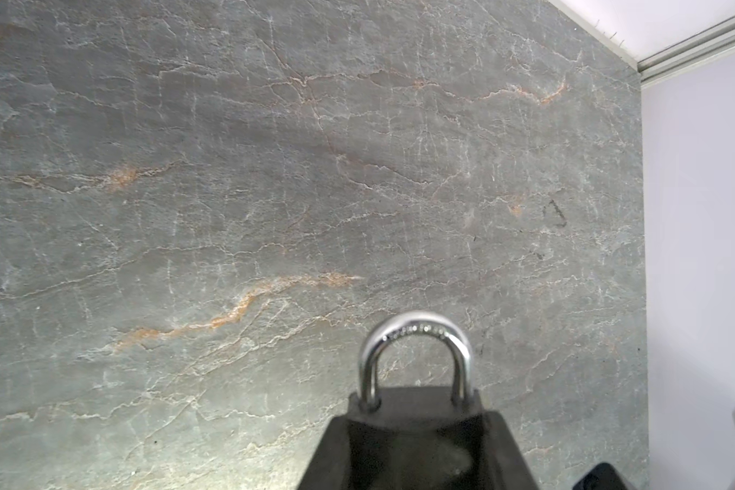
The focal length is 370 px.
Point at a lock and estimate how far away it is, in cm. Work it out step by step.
Pixel: (414, 428)
Opposite edges: (346, 416), (480, 416)
Span in the image = 480 - 346 = 134 px
True span: about 3.1 cm
Depth = focal length * true span / span in the image = 370 * 3.1 / 134 = 8.6 cm
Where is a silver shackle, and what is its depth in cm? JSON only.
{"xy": [407, 324], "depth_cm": 7.9}
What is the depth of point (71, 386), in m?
0.223
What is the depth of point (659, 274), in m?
0.598
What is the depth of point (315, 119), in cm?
32.3
